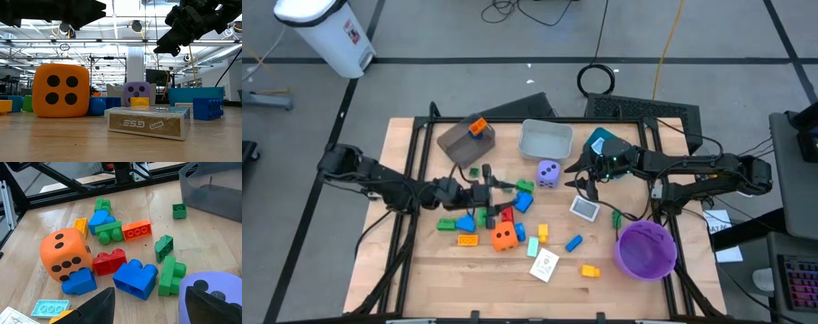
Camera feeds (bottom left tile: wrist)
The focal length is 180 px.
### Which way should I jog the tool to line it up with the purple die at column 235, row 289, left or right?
The purple die at column 235, row 289? right.

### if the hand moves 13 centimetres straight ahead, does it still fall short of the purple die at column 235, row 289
no

